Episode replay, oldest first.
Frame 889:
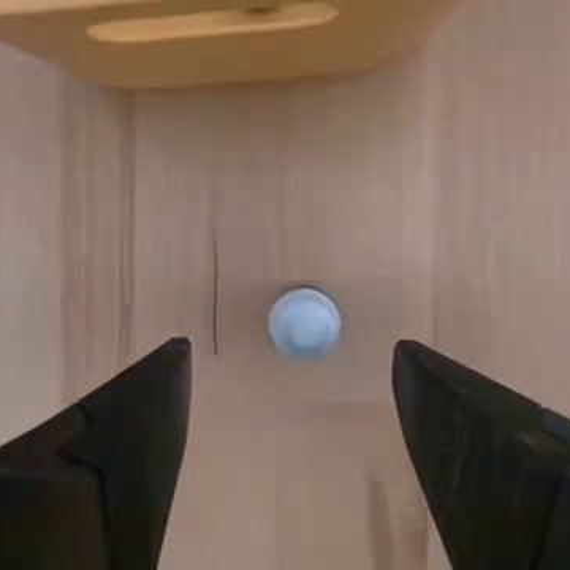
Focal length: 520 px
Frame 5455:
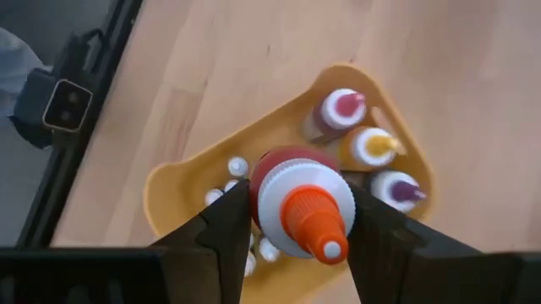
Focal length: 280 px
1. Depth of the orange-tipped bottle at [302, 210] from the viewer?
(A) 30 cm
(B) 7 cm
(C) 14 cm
(B) 7 cm
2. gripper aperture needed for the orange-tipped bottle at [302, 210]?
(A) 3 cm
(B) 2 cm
(A) 3 cm
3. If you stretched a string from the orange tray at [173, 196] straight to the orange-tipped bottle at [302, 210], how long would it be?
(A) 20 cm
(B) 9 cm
(A) 20 cm
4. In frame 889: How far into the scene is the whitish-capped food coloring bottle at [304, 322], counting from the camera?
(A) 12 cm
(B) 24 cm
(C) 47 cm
(A) 12 cm
